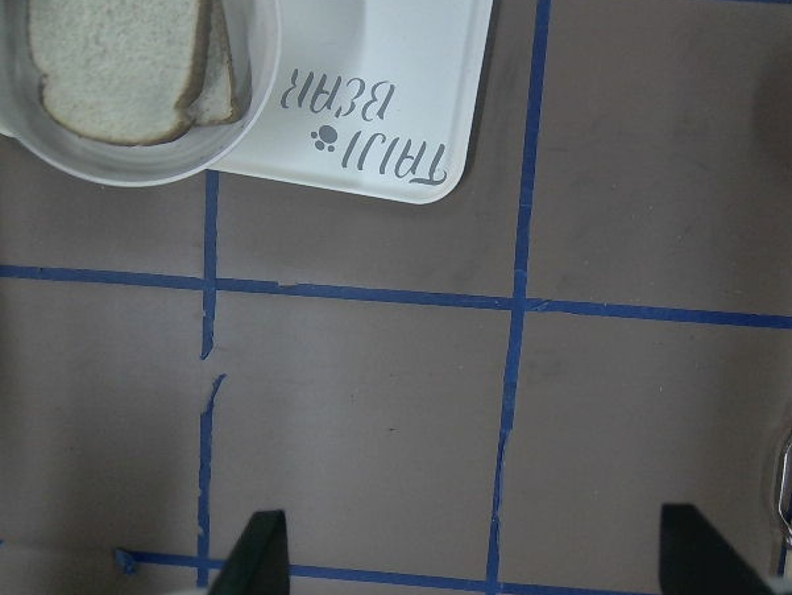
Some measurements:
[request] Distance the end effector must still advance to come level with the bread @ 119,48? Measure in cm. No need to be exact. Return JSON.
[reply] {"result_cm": 26}
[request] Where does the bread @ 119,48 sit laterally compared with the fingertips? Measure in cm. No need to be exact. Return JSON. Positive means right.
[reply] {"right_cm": -21}
